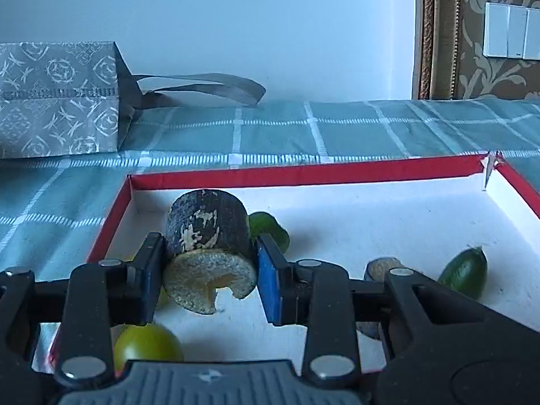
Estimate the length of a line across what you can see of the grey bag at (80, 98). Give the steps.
Actual span ≈ 11.4 cm
Edge pixels: (80, 42), (81, 153)
Span in the image = √((81 − 80)² + (153 − 42)²) = 111 px
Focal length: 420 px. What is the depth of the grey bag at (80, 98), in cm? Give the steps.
Distance = focal length × actual span / span in the image = 420 × 11.4 / 111 = 43.1 cm
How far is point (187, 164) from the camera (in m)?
0.411
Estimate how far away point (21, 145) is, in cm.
42.7
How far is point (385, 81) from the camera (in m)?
0.696
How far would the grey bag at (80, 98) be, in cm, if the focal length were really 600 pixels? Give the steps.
Distance = focal length × actual span / span in the image = 600 × 11.4 / 111 = 61.6 cm
